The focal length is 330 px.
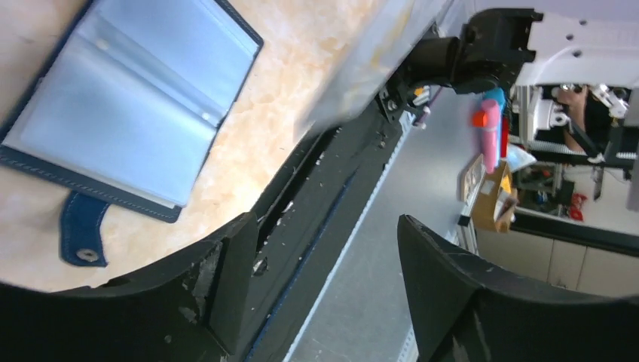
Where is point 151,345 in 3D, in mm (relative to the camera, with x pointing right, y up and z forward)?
(-33, -31, 62)

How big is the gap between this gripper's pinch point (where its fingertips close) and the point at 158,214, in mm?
128

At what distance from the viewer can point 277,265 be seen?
32.2 cm

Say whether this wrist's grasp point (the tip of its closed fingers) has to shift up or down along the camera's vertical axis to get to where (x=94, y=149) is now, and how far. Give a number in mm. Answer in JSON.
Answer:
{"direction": "up", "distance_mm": 37}

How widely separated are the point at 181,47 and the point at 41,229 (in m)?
0.13

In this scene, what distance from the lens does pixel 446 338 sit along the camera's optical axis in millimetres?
87

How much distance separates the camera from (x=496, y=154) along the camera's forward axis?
0.87 metres

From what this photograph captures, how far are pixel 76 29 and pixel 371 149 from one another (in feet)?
1.05

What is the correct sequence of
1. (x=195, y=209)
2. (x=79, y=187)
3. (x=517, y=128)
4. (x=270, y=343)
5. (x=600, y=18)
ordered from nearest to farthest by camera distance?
1. (x=79, y=187)
2. (x=195, y=209)
3. (x=270, y=343)
4. (x=600, y=18)
5. (x=517, y=128)

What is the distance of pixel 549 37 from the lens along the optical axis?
1.122 feet

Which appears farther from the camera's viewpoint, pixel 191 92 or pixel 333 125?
pixel 333 125

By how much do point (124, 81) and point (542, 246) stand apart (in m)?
4.88

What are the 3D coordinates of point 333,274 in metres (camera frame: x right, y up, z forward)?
(0.011, -0.114, 0.399)

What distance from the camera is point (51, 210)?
17.6 centimetres

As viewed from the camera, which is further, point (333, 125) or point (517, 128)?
point (517, 128)

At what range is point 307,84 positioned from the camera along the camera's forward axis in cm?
31.8

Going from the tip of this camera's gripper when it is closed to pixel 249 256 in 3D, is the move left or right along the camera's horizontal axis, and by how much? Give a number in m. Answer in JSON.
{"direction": "left", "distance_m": 0.031}

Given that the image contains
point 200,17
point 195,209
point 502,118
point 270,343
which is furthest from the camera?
point 502,118

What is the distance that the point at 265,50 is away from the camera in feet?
0.89

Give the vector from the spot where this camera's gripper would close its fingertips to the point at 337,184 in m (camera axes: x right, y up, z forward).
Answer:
(0.015, 0.015, 0.232)

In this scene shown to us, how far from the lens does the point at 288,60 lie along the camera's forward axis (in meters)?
0.29

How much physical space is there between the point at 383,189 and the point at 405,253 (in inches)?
13.57

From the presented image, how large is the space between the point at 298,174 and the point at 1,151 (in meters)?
0.22

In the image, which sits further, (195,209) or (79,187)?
(195,209)

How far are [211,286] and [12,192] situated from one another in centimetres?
14.6

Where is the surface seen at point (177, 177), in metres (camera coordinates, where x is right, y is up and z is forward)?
(-0.098, 0.002, 0.216)

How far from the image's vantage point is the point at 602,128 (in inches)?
48.99
